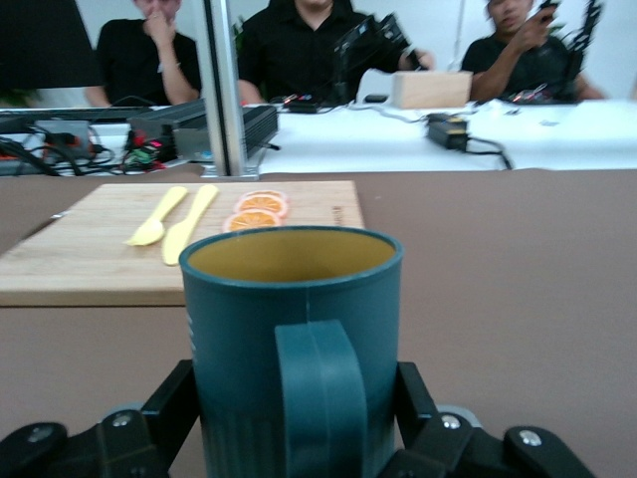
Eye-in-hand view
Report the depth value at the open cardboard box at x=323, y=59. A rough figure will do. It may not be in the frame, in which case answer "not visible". not visible
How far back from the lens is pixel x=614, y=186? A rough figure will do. It's roughly 52 centimeters from the lens.
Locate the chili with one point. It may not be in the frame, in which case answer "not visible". not visible
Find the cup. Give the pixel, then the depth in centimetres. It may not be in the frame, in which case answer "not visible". x=240, y=308, 10 centimeters
